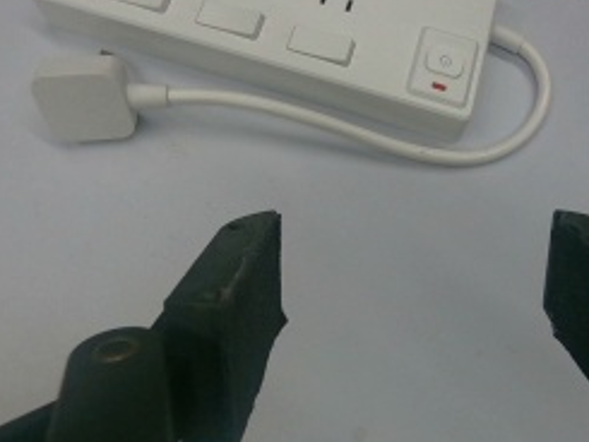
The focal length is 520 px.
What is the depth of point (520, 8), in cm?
28.9
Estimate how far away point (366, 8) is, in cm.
25.1
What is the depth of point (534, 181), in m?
0.261
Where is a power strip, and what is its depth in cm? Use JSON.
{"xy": [328, 15], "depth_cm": 24.7}
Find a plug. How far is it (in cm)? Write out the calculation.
Position in the image: (85, 97)
Edge pixels: (98, 56), (98, 140)
Size in pixels = 140 - 56 = 84 px
Real size ≈ 3.8 cm
Depth = focal length · real size / size in pixels = 520 · 3.8 / 84 = 23.5 cm
